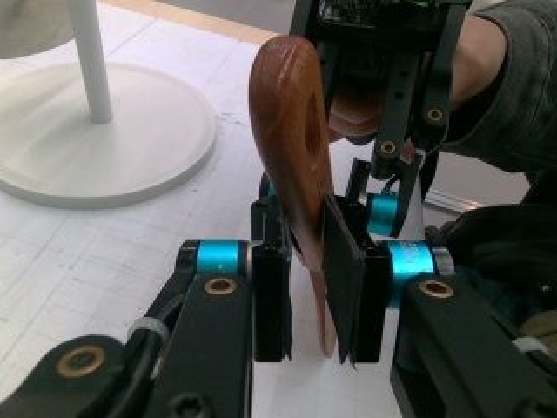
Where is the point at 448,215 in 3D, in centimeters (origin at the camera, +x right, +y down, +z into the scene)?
(58.7, 2.1, 132.3)

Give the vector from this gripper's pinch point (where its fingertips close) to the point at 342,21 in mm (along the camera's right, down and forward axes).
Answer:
(24, -98, 69)

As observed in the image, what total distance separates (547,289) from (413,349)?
34.5 centimetres

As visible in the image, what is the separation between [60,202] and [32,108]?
0.382 feet

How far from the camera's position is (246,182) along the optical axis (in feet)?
1.091

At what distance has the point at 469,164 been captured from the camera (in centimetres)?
151.0

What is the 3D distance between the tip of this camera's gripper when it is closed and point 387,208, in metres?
0.048

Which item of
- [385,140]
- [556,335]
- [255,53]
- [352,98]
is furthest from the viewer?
[255,53]

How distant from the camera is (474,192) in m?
1.404

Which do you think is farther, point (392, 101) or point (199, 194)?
point (199, 194)

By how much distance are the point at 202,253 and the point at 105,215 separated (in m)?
0.230

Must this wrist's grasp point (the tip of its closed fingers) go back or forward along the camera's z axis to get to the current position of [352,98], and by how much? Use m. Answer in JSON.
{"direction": "forward", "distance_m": 0.090}

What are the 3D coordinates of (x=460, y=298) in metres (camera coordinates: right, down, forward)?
(0.031, 0.016, 0.066)

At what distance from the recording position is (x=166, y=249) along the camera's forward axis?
10.60 inches

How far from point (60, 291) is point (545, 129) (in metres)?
0.351

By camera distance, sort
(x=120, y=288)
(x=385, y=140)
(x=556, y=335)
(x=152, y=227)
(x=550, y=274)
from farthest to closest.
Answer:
(x=550, y=274) → (x=556, y=335) → (x=152, y=227) → (x=120, y=288) → (x=385, y=140)

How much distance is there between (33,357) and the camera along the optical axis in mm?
205

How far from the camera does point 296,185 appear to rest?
91 millimetres

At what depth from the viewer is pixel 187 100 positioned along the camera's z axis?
0.381 m

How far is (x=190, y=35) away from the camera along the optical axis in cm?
50.4

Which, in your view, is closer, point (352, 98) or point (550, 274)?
point (352, 98)

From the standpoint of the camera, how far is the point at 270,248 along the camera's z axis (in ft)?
0.259

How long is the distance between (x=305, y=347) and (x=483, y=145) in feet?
0.604

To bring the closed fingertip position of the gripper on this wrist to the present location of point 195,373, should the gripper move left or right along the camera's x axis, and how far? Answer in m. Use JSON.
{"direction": "left", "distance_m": 0.017}

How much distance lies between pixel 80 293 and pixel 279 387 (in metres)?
0.136

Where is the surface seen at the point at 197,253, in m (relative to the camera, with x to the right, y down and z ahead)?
(-0.017, 0.009, 0.080)

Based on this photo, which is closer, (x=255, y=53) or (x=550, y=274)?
(x=550, y=274)
